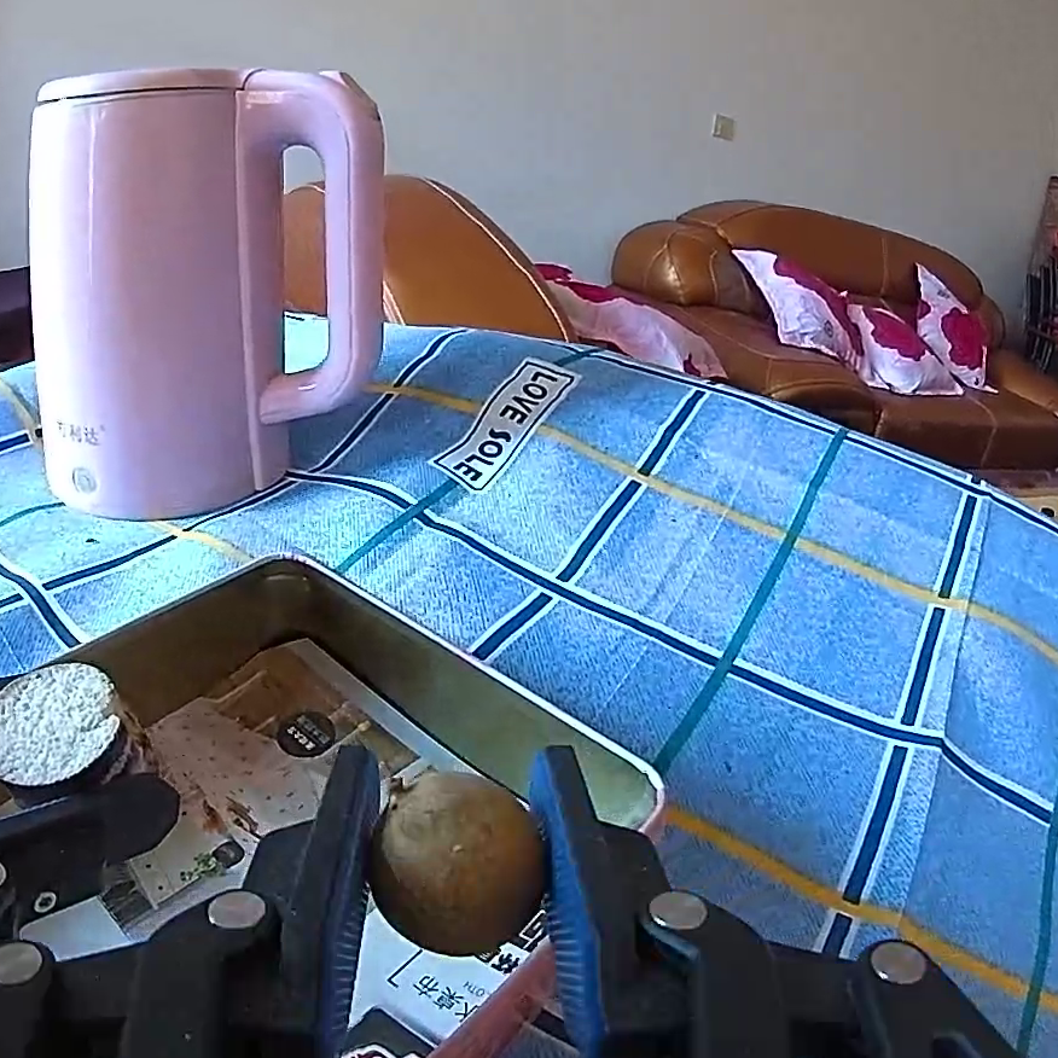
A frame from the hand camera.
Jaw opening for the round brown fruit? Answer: 2.5 cm
